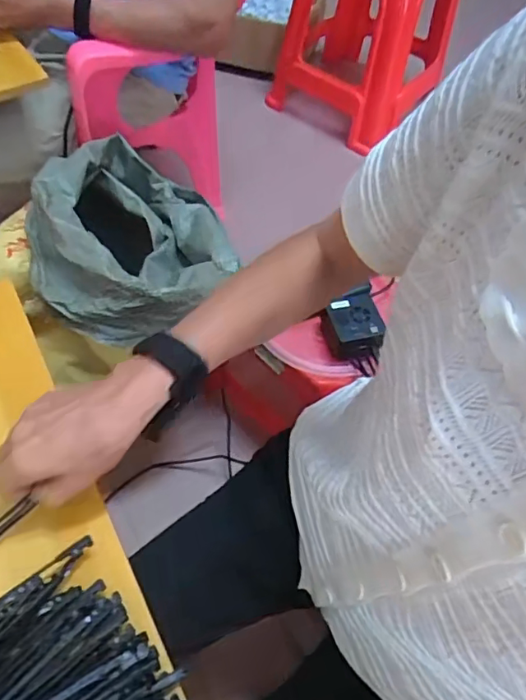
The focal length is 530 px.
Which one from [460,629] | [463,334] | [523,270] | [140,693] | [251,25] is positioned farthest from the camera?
[251,25]

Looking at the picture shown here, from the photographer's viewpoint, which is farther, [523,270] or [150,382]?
[150,382]

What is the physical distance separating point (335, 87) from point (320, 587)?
52.72 inches

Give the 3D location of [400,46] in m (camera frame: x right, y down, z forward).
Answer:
(0.349, -0.773, 1.330)

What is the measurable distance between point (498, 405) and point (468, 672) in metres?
0.167

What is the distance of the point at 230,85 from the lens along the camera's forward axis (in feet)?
5.158

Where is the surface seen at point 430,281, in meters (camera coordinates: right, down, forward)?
(0.090, -0.038, 0.291)

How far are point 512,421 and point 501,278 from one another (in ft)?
0.208

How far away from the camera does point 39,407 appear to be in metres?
0.377

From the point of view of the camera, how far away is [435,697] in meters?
0.360

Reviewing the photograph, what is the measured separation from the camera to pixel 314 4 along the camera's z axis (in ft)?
4.862

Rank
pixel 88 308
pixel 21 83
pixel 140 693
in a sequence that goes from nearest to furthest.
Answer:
pixel 140 693, pixel 88 308, pixel 21 83

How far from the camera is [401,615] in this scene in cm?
35.3

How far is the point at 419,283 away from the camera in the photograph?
299 mm

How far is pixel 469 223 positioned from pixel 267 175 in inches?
74.13

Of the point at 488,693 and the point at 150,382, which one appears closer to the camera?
the point at 488,693

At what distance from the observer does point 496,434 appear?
0.248 meters

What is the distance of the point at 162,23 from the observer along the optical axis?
29.68 inches

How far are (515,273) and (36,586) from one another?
0.351 metres

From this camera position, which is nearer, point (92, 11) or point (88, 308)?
point (88, 308)

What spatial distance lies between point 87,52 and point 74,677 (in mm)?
757

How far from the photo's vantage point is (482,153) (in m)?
0.233

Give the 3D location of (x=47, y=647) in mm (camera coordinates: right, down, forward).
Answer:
(-142, 194, 353)
